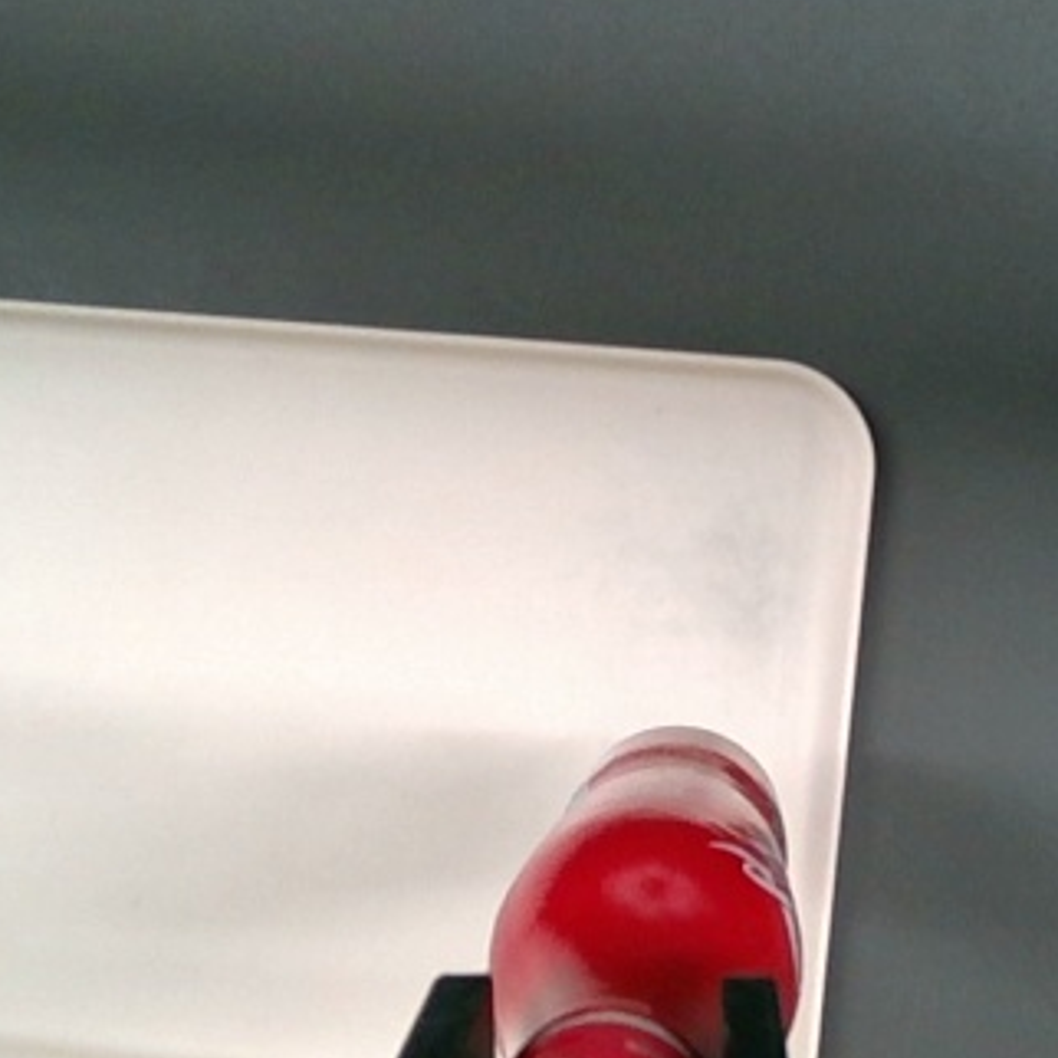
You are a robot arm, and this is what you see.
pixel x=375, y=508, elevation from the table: 0.0 inches
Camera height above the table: 16.8 inches
